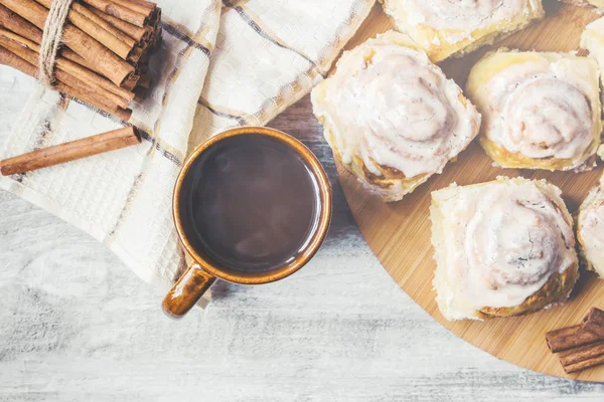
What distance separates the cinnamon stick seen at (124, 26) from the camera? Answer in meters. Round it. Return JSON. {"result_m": 0.49}
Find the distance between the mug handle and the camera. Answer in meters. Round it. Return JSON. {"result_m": 0.48}
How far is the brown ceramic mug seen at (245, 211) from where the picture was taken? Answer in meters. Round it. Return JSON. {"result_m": 0.50}
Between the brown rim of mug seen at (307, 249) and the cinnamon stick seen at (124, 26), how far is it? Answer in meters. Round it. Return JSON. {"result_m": 0.16}
